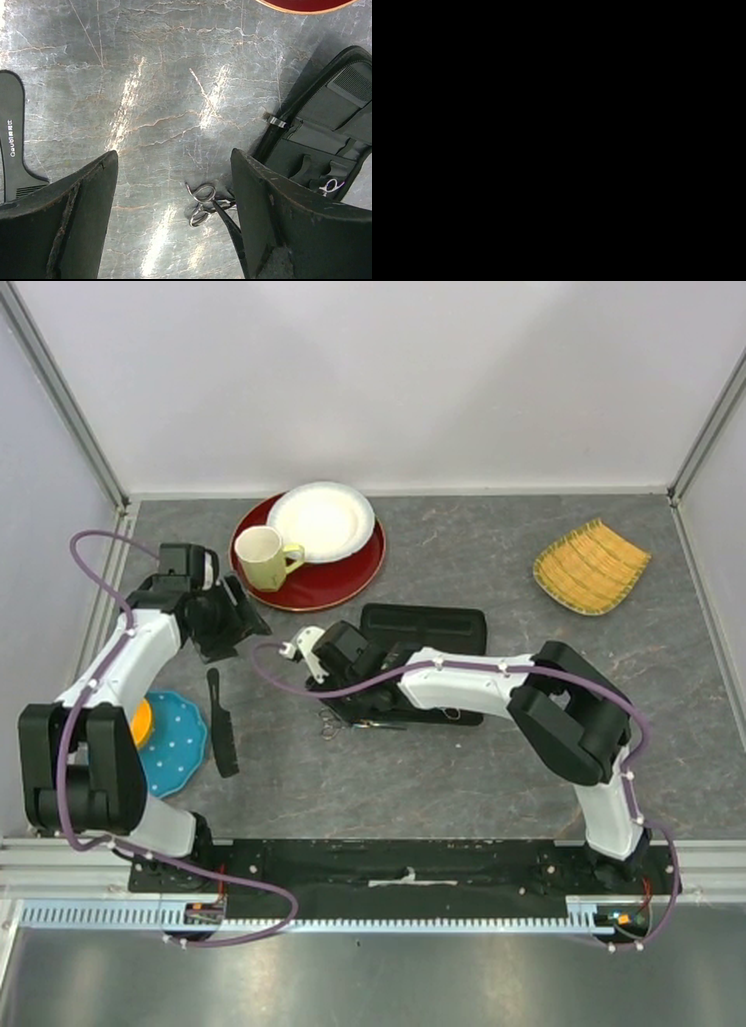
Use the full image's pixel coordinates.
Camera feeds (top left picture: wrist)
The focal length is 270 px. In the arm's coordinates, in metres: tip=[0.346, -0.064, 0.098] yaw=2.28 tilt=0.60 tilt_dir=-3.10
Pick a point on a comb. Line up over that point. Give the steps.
Comb: pixel (10, 135)
Going straight down, the gripper lands at: (133, 105)
Error right in the picture: about -0.094 m
Error up in the picture: about -0.009 m
Picture right, in the arm's axes = (cos(yaw), sin(yaw)) = (cos(2.28), sin(2.28)) = (-0.651, 0.759)
Picture up, in the arm's axes = (-sin(yaw), cos(yaw)) = (-0.759, -0.651)
Move = error right * picture right + error up * picture up = -0.094 * (-0.651, 0.759) + (-0.009) * (-0.759, -0.651) = (0.068, -0.065) m
Goal = tip + move = (0.346, -0.064) + (0.068, -0.065) = (0.414, -0.129) m
Length of the move = sqrt(0.068^2 + (-0.065)^2) = 0.094 m
Lined up already (within 0.02 m)? 0.094 >= 0.02, so no
